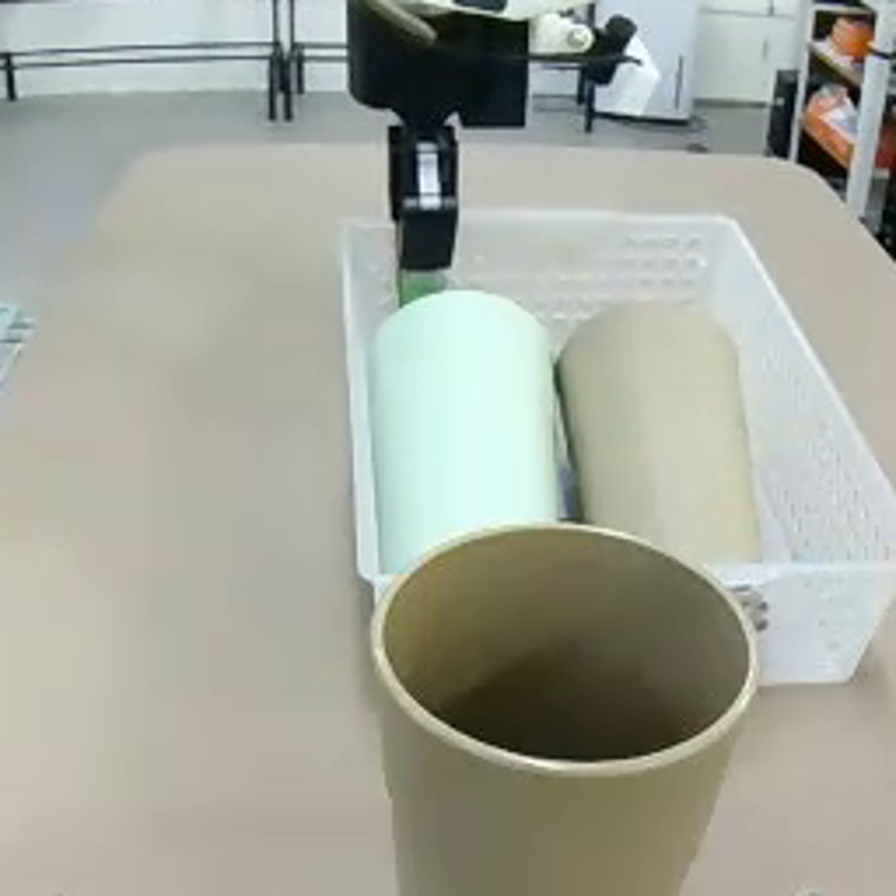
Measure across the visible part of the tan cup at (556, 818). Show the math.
Physical span ~ 7.3 cm
Opposite edges: (396, 833), (713, 805)
Span in the image = sqrt((713 - 396)**2 + (833 - 805)**2) = 318 px
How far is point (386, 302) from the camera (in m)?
0.646
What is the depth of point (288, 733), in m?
0.478
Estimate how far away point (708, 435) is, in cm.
50.1
